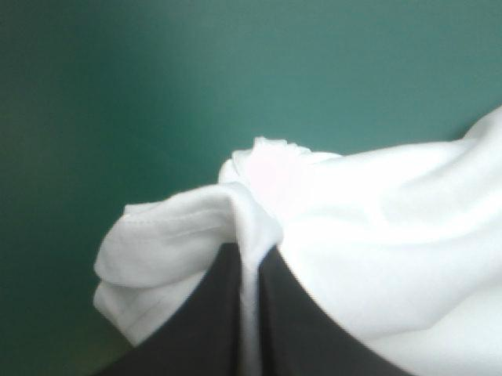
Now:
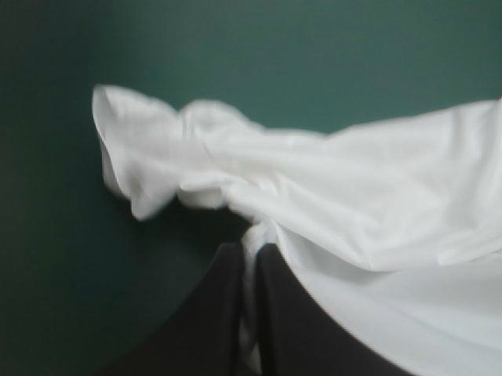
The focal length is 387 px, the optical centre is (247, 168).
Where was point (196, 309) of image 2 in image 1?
on the gripper
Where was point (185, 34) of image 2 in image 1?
out of view
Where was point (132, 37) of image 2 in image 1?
out of view
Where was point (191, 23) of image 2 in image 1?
out of view
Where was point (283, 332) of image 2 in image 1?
on the gripper
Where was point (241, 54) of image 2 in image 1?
out of view
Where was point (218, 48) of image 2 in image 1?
out of view
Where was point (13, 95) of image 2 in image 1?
out of view
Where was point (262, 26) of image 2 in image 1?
out of view
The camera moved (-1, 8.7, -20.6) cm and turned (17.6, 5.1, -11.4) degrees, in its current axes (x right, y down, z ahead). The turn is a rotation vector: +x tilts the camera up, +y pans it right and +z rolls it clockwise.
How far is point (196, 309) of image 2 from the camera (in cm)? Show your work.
Match in image 1: it moves with the camera, so can't triangulate
Depth ≈ 8.0 cm
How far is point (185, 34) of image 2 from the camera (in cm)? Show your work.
Match in image 1: out of view, so can't triangulate
Depth ≈ 45.6 cm
